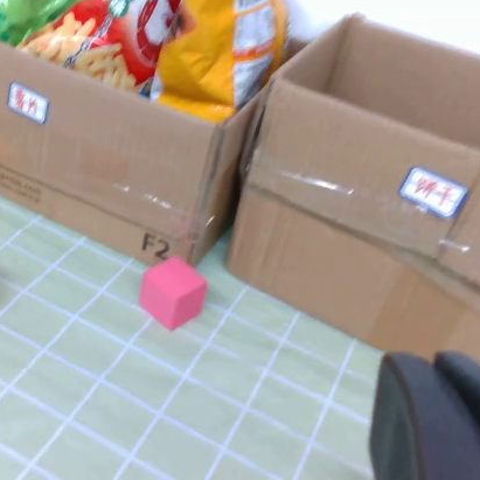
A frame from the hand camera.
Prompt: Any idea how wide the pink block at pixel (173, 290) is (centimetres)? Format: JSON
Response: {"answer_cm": 5.2}

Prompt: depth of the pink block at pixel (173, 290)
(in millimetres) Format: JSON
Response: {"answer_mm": 517}

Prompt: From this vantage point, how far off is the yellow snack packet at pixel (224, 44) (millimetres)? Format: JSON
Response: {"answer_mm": 513}

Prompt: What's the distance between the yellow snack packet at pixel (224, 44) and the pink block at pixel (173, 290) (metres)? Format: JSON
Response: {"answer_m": 0.182}

